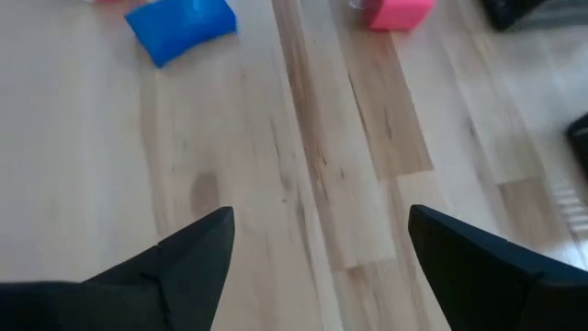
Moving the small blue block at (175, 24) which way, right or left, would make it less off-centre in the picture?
right
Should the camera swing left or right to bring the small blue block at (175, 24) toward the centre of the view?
left
